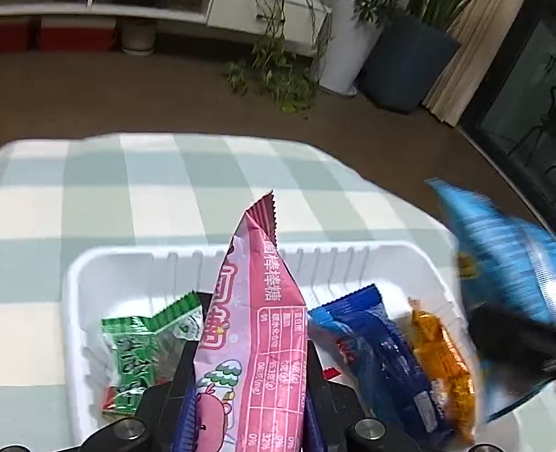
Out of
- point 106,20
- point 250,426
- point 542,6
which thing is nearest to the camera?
point 250,426

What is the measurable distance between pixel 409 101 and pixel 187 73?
126.9cm

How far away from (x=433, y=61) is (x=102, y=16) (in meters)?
1.679

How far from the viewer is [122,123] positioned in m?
1.220

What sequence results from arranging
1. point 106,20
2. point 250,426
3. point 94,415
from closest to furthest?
point 250,426, point 94,415, point 106,20

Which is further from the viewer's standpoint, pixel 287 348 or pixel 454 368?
pixel 454 368

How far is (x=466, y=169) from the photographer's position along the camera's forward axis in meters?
1.988

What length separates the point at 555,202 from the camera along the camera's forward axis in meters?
2.144

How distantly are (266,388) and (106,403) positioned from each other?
0.117m

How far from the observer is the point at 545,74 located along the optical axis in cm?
218.1

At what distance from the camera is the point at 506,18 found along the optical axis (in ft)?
6.208

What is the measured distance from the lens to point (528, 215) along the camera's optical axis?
193.8cm

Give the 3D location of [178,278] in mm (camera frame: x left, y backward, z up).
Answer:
(65, -251, -34)

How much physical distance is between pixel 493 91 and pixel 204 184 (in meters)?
2.628

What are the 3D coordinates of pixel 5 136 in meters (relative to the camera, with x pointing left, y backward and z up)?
(0.833, -0.987, 0.295)

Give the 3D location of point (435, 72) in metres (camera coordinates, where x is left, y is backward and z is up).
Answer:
(-0.903, -1.998, 0.881)

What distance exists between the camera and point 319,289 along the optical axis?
304 mm

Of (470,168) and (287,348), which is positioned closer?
(287,348)

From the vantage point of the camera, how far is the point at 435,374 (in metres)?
0.254

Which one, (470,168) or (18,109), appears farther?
(470,168)

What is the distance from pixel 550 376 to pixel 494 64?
107.18 inches

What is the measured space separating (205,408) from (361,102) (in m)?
2.174

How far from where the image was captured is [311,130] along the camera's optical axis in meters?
1.603
